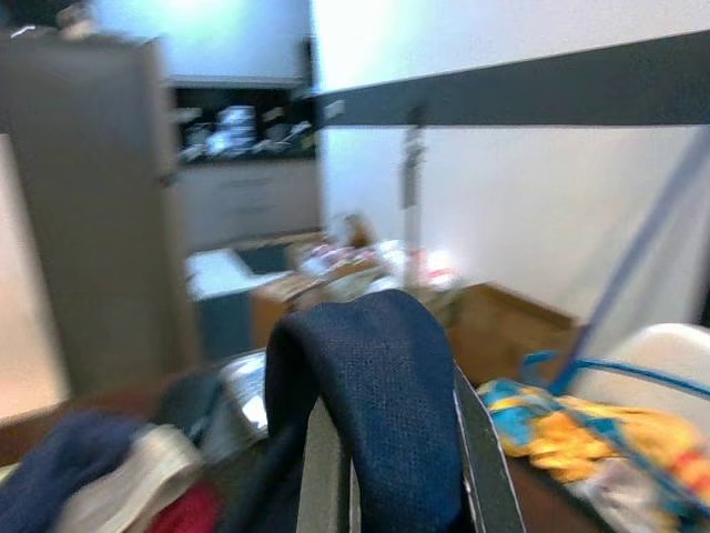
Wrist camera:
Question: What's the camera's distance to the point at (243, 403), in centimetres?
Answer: Approx. 53.0 cm

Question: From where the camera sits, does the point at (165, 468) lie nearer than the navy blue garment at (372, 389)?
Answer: No

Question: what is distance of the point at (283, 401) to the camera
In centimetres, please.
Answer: Approx. 9.7 cm

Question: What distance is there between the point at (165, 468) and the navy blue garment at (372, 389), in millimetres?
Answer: Approx. 313 mm

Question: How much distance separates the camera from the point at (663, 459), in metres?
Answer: Approx. 0.563 m

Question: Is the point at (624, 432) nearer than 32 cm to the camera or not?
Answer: No

